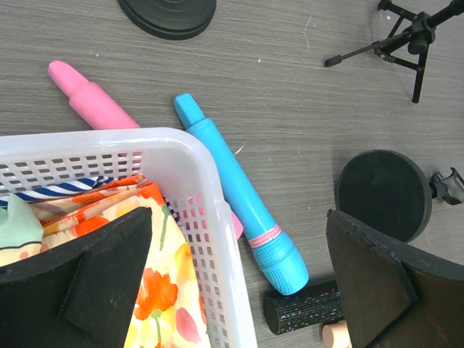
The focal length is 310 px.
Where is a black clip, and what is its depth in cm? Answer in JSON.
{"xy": [452, 188], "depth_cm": 44.9}
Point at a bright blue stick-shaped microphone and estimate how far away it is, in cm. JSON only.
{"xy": [274, 250], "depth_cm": 31.3}
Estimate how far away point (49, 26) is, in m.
0.301
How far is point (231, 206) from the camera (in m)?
0.320
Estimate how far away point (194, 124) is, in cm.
31.4
